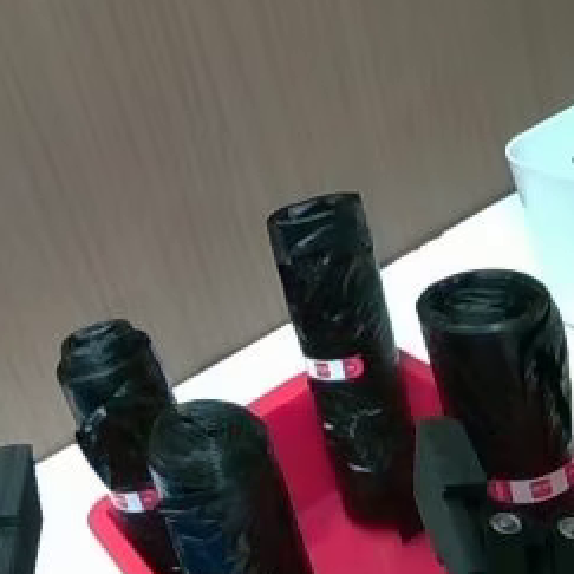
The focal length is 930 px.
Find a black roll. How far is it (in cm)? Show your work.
Pixel: (218, 478)
Edge pixels: (178, 554), (295, 515)
Span in the image = sqrt((295 - 178)^2 + (554 - 515)^2) = 123 px
Real span: about 4.1 cm
Depth = focal length * real span / span in the image = 930 * 4.1 / 123 = 31.0 cm
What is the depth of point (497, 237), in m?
0.705
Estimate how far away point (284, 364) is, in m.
0.623
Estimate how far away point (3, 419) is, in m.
0.587
